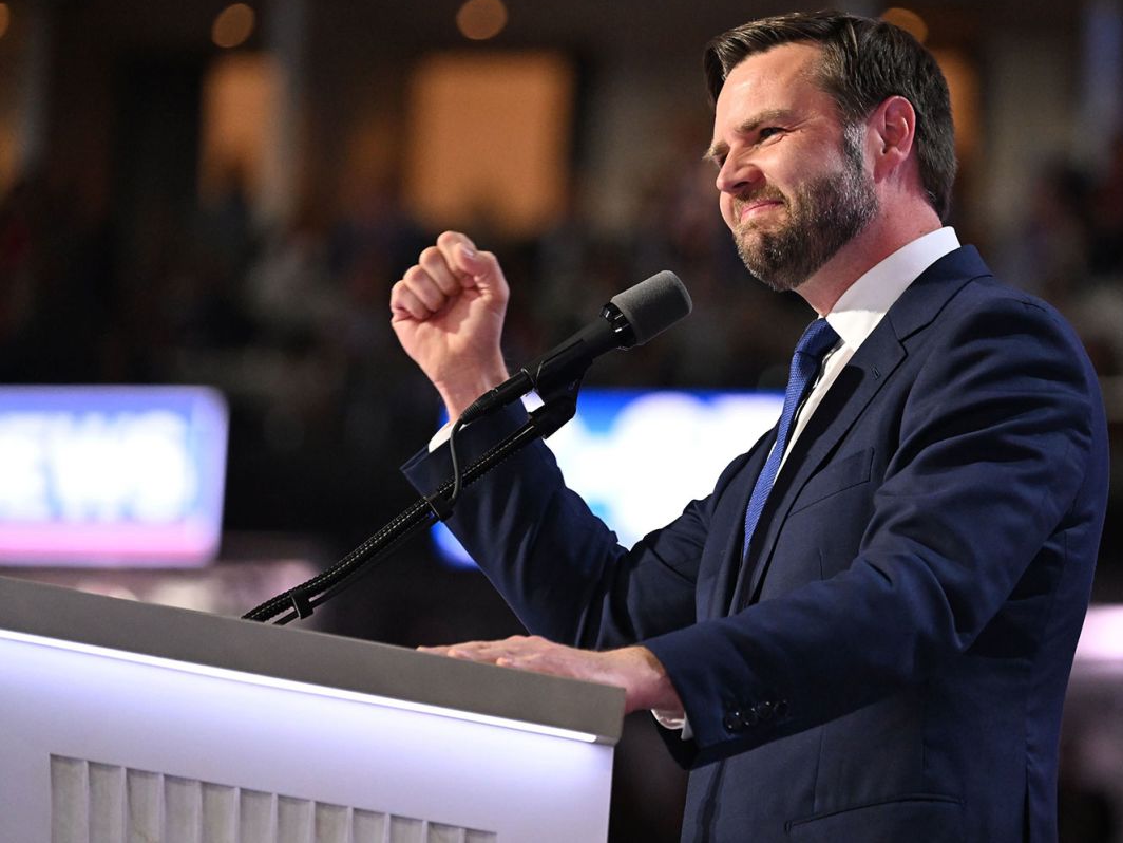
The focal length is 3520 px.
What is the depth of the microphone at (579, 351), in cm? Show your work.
Edge pixels: (454, 425), (690, 297)
Physical span across the line of sight ≈ 24.1 cm
Span in pixels = √((690 − 454)² + (425 − 297)²) = 268 px
Depth = focal length × physical span ÷ span in pixels = 3520 × 24.1 ÷ 268 = 316.5 cm
